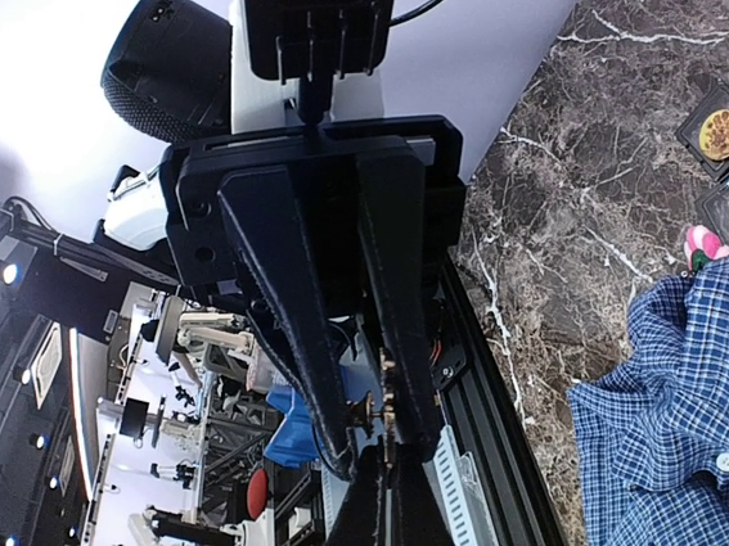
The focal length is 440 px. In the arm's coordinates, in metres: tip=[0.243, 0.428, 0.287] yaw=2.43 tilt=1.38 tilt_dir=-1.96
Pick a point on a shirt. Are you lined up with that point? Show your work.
Shirt: pixel (693, 436)
Going straight down, the gripper lands at: (708, 468)
Error right in the picture ≈ 0.013 m, ignoring height (the point only appears left of the landing spot because of the viewpoint)
Error up in the picture ≈ 0.013 m
Picture right, in the arm's axes = (cos(yaw), sin(yaw)) = (cos(2.43), sin(2.43)) = (-0.757, 0.653)
Picture up, in the arm's axes = (-sin(yaw), cos(yaw)) = (-0.653, -0.757)
Move = error right × picture right + error up × picture up = 0.013 × (-0.757, 0.653) + 0.013 × (-0.653, -0.757) = (-0.018, -0.001) m
Target = tip + move = (0.243, 0.428) + (-0.018, -0.001) = (0.225, 0.427) m
Length of the move = √((-0.018)² + (-0.001)²) = 0.018 m
Lined up (within 0.02 m)? 0.018 < 0.02, so yes
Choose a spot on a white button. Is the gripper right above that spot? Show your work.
White button: pixel (723, 461)
Going straight down, the gripper lands at: (708, 468)
Error right in the picture ≈ 0.009 m
Error up in the picture ≈ 0.000 m
Picture right, in the arm's axes = (cos(yaw), sin(yaw)) = (cos(2.43), sin(2.43)) = (-0.757, 0.653)
Picture up, in the arm's axes = (-sin(yaw), cos(yaw)) = (-0.653, -0.757)
Move = error right × picture right + error up × picture up = 0.009 × (-0.757, 0.653) + 0.000 × (-0.653, -0.757) = (-0.007, 0.006) m
Target = tip + move = (0.243, 0.428) + (-0.007, 0.006) = (0.236, 0.434) m
Length of the move = √((-0.007)² + 0.006²) = 0.009 m
Lined up (within 0.02 m)? 0.009 < 0.02, so yes
